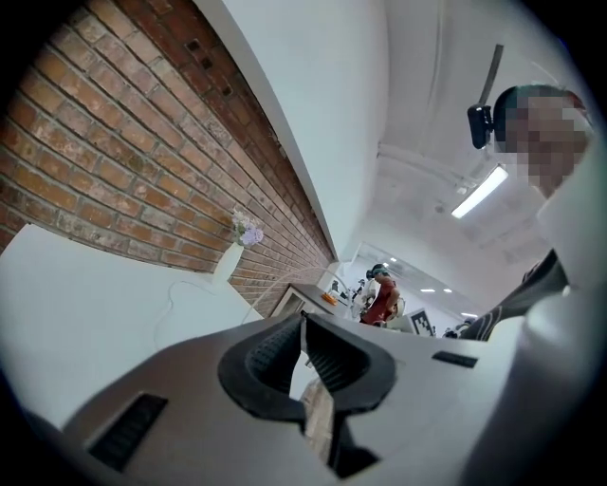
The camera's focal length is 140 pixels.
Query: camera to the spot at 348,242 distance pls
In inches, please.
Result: 118.2 inches
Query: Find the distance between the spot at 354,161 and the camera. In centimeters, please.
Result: 109.8 centimeters
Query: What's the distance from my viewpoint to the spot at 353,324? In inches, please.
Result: 3.4 inches
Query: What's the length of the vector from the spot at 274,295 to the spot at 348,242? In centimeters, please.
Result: 211.5 centimeters
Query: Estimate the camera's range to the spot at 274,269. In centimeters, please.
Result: 113.8 centimeters
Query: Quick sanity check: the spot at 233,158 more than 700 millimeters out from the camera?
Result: no
